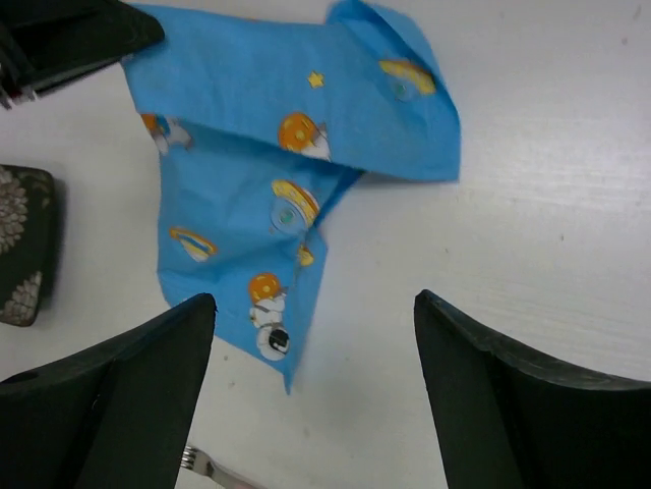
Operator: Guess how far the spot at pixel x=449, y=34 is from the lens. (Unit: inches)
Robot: 13.4 inches
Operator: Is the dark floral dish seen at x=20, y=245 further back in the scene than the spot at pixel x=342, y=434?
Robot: yes
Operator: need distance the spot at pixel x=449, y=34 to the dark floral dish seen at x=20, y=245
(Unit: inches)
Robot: 21.6 inches
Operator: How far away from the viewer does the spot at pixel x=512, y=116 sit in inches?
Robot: 12.6 inches
